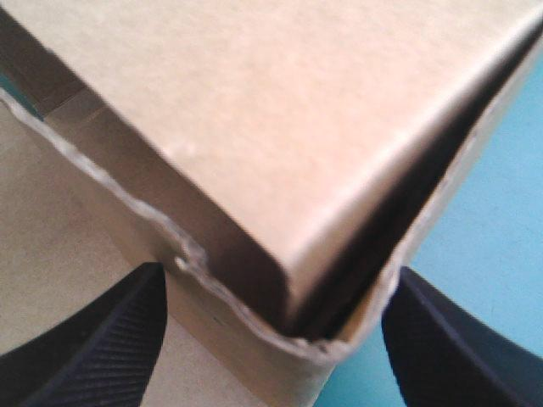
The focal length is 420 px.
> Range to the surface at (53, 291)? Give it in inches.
10.8 in
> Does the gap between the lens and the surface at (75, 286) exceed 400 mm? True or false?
false
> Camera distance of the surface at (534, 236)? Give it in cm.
25.3 cm
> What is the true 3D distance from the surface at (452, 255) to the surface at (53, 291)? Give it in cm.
25.2 cm
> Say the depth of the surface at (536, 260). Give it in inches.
9.7 in
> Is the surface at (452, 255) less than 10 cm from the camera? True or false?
false
